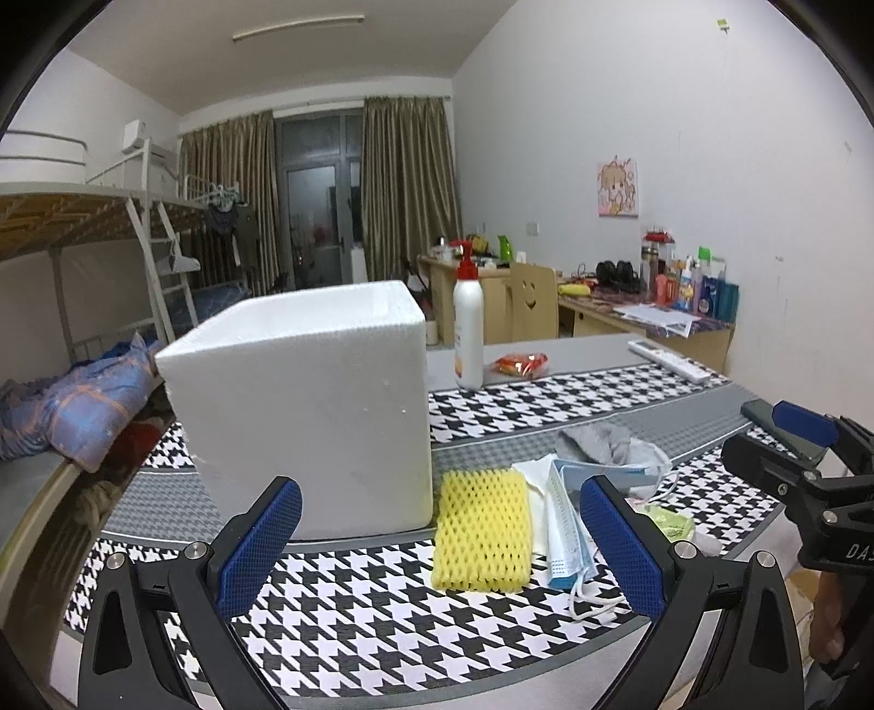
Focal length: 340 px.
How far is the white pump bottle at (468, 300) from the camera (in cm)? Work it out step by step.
Actual span ≈ 19.7 cm
Edges: (468, 242), (468, 389)
Apparent span = 389 - 242 = 147 px
Distance from the camera = focal length · actual span / apparent span = 340 · 19.7 / 147 = 45.6 cm
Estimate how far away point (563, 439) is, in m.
0.333
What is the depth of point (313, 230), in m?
3.459
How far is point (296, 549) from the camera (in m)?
0.219
